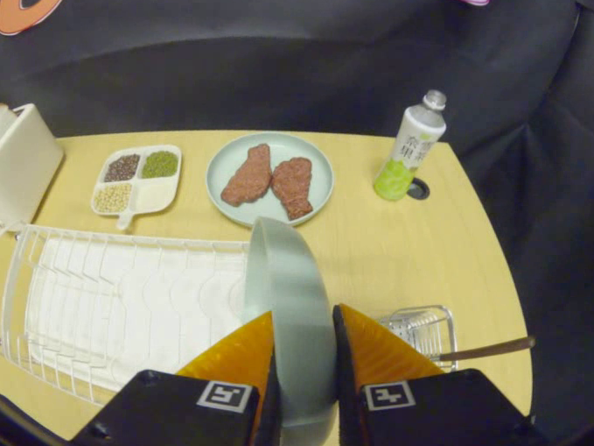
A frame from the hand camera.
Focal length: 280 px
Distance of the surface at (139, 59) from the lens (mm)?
439 mm
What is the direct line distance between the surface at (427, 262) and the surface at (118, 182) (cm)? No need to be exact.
56 cm
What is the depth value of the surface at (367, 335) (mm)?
113 mm
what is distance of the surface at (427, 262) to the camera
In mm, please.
416 mm
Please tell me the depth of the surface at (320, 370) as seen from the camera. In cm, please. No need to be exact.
10 cm
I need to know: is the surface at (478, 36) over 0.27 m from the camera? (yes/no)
Yes
